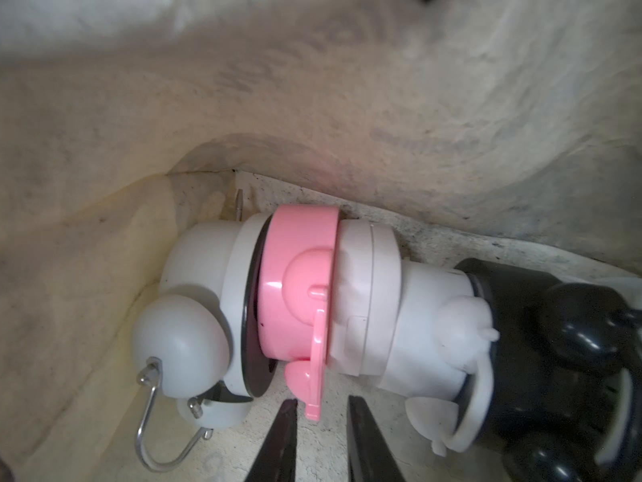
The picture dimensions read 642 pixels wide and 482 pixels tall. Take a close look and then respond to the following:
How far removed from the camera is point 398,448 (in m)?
0.19

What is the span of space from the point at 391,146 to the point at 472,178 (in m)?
0.04

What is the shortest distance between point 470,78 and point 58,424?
156mm

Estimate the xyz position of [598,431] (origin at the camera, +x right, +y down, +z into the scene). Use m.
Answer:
(0.119, 0.076, 0.110)

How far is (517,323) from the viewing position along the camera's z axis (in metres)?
0.13

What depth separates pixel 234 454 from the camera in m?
0.18

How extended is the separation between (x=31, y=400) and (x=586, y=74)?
179 mm

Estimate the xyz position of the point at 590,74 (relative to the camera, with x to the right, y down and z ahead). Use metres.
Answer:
(0.073, -0.042, 0.074)

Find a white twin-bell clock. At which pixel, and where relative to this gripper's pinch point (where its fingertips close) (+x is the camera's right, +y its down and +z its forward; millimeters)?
[200,309], offset (-60, -24, 37)

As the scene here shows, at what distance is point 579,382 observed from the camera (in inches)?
4.56

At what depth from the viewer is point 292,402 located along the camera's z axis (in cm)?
8.9

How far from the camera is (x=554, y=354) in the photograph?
116mm

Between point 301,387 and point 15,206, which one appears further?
point 301,387

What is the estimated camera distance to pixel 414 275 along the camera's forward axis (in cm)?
15.8

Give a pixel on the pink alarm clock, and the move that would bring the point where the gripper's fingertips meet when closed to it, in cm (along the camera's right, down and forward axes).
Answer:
(294, 287), offset (-1.5, -3.4, 3.7)

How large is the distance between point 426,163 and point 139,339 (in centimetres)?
13.9

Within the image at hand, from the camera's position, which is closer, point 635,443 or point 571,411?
point 635,443

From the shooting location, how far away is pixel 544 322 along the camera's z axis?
0.12 meters

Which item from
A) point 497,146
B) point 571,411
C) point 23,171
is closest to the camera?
point 23,171
